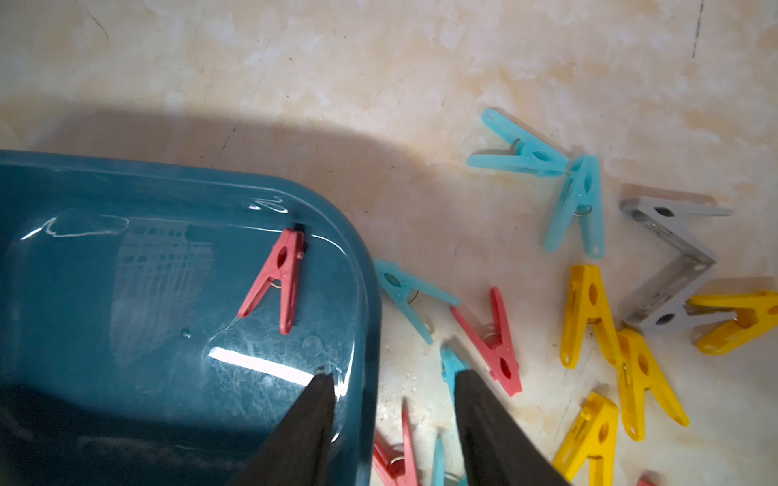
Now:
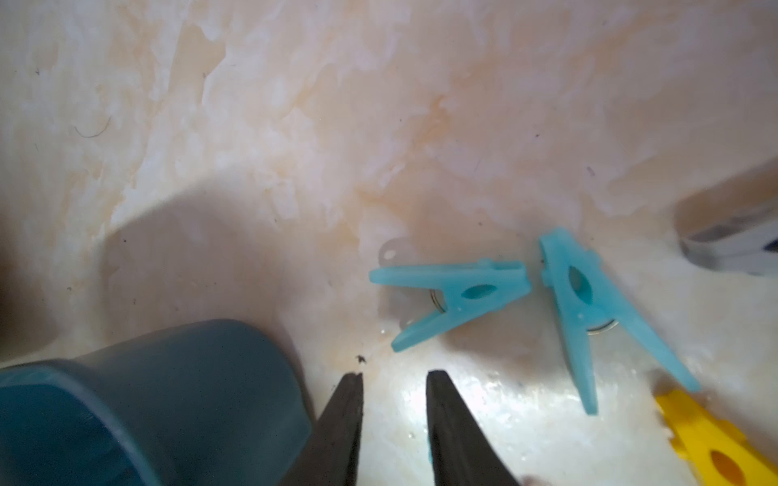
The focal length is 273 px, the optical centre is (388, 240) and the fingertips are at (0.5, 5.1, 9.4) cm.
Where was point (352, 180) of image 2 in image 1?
[503, 59]
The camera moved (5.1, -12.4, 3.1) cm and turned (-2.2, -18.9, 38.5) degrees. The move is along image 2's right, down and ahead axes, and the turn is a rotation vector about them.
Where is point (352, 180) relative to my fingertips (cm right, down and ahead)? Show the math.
In image 1: (503, 59)
Lens distortion: small
Without the rotation = (503, 59) rotated by (2.2, 18.9, -38.5) degrees = (447, -50)
Shift in y = -50 − 180 = -230 px
Pixels from centre = -50 − 240 = -290 px
Depth = (focal length × move down − pixels from centre × move ahead) / shift = (273 × (-12.4) − (-290) × 3.1) / (-230) = (-3385.2 − (-899)) / (-230) = -2486.2 / (-230) = 10.8 cm
Right of the camera ≈ -1.4 cm
Down from the camera ≈ -2.2 cm
From the fingertips = (right, down, depth) − fingertips = (-1.4, -2.2, 10.8) − (0.5, 5.1, 9.4) = (-1.9, -7.3, 1.4) cm
Would closing now pinch that exact spot? no
